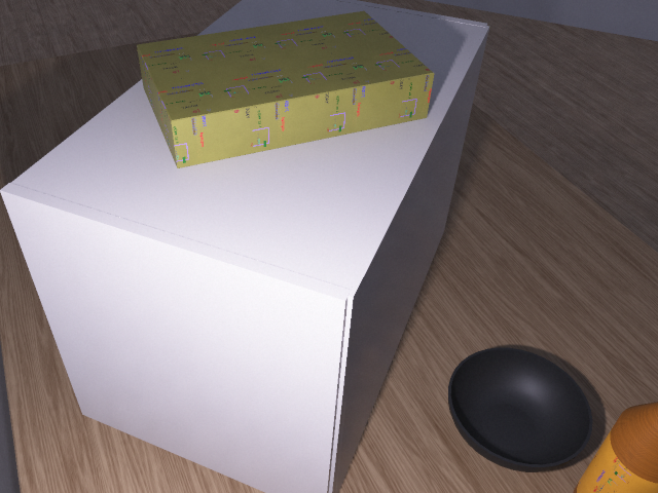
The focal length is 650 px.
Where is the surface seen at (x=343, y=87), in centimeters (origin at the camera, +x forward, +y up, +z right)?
(55.6, 13.6, 1.3)

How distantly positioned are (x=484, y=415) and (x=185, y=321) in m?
0.389

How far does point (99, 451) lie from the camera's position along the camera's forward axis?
0.689m

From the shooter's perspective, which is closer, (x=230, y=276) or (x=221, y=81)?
(x=230, y=276)

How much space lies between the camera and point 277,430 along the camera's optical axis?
22.78 inches

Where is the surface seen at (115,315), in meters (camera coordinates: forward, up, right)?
(0.559, -0.061, -0.187)

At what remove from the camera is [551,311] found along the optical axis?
876 millimetres

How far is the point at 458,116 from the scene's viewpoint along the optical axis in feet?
2.383

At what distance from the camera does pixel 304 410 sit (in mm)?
540

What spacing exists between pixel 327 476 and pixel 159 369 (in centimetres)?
18.2

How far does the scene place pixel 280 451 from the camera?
0.600 m

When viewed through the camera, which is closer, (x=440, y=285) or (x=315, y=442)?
(x=315, y=442)

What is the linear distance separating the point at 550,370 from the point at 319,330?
392 mm

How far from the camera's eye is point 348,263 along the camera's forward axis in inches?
18.27

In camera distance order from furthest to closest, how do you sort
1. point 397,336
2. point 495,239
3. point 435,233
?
point 495,239 > point 435,233 > point 397,336

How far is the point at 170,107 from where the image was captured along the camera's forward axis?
522 millimetres

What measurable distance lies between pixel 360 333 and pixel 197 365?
0.150m
